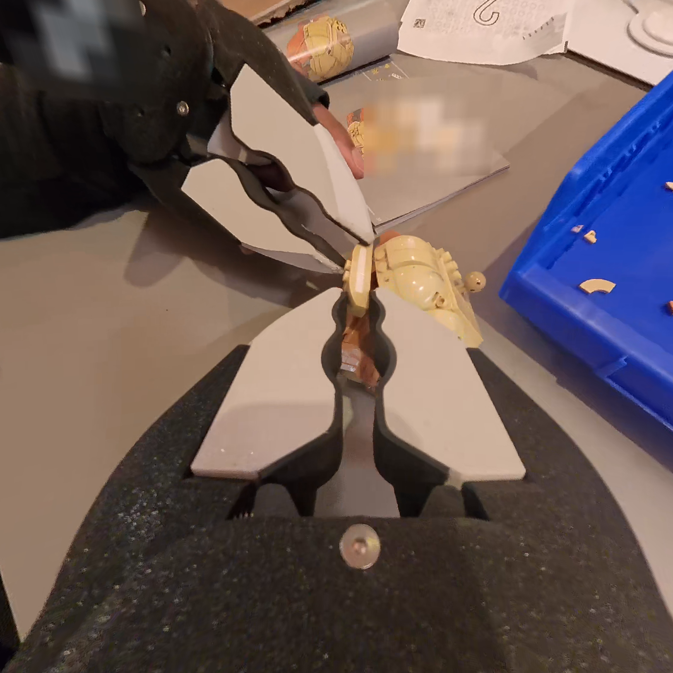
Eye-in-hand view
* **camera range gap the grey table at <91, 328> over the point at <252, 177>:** 3 inches
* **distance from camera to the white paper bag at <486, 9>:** 13 inches
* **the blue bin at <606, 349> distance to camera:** 6 inches
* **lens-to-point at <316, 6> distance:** 15 inches
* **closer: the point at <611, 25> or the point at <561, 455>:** The point at <561, 455>
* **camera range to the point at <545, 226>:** 5 inches
